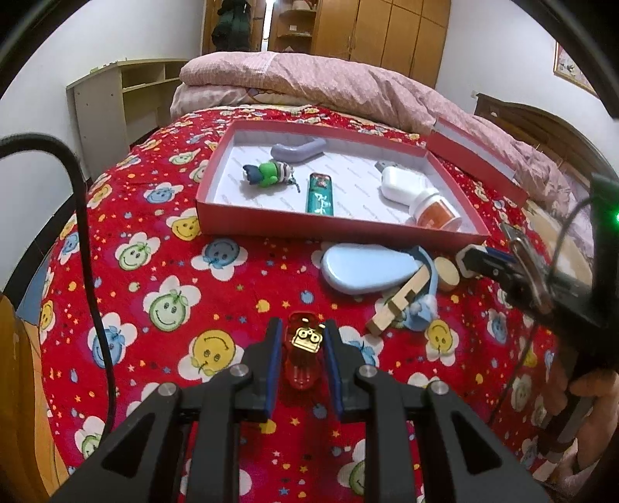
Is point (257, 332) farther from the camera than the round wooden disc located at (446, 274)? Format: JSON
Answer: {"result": false}
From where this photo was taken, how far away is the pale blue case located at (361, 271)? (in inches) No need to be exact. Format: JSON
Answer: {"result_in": 6}
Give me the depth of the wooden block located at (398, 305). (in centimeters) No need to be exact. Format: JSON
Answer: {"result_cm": 15}
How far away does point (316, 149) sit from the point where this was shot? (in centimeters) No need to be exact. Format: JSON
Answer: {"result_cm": 26}
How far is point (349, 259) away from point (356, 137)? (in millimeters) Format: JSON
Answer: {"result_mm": 206}
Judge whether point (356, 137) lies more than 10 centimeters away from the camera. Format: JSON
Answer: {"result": true}
